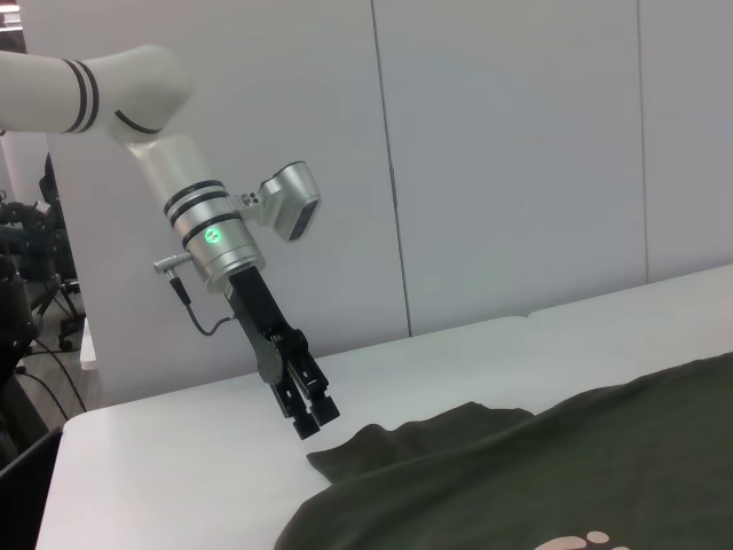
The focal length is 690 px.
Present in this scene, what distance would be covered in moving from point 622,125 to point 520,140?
0.163 m

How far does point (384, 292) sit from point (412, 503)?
1.483ft

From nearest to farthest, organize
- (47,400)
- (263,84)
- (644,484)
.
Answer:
(644,484) < (263,84) < (47,400)

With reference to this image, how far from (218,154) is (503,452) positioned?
1.603ft

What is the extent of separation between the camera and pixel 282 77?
0.835 metres

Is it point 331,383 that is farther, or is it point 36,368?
point 36,368

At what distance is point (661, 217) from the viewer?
3.467ft

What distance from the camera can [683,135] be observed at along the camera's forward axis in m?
1.034

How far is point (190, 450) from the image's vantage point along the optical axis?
67.6cm

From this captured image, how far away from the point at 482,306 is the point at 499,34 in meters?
0.369

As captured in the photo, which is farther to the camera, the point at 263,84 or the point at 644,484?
the point at 263,84

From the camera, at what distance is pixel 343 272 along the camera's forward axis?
923 mm

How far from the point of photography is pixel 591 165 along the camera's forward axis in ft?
3.276

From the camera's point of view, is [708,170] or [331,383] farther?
[708,170]

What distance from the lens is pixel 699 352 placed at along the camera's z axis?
76.8 cm

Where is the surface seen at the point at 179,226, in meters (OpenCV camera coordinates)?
(-0.157, -0.042, 0.565)

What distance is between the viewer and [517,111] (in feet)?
3.091

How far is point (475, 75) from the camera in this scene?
2.989 feet

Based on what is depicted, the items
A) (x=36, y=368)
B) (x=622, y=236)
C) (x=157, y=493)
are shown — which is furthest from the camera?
(x=36, y=368)

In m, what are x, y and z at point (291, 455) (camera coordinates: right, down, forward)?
(-0.075, 0.164, 0.642)

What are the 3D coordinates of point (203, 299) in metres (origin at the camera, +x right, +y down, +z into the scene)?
(-0.214, 0.027, 0.875)

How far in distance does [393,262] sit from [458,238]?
0.100m

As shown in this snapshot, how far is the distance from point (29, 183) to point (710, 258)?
394.8 centimetres
